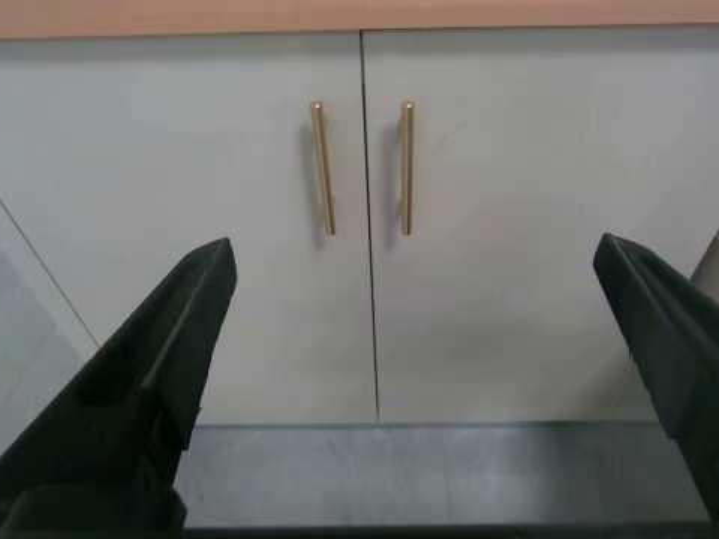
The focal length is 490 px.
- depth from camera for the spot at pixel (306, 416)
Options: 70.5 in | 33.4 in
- 33.4 in
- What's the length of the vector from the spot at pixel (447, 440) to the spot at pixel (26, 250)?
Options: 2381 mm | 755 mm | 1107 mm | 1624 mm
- 755 mm
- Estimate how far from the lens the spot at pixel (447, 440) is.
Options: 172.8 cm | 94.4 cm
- 94.4 cm
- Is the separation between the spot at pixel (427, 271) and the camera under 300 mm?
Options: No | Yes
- No
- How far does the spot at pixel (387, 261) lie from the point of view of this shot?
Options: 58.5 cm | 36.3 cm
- 58.5 cm
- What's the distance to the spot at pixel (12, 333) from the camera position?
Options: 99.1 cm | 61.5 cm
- 61.5 cm
